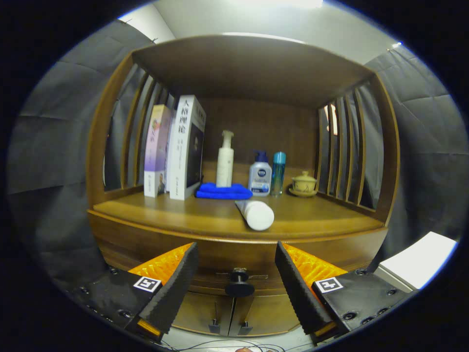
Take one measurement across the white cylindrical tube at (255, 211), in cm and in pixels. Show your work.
Actual size ≈ 3.5 cm
Edges: (244, 218), (267, 205)
Size in pixels = sqrt((267 - 244)^2 + (218 - 205)^2) = 26 px
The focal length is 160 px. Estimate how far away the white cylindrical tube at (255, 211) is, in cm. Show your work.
Depth = focal length * actual size / size in pixels = 160 * 3.5 / 26 = 21.5 cm
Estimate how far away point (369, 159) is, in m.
0.782
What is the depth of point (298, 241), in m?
0.187
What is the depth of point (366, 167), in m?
0.786
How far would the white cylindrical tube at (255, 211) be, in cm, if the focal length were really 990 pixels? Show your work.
Depth = focal length * actual size / size in pixels = 990 * 3.5 / 26 = 133.3 cm
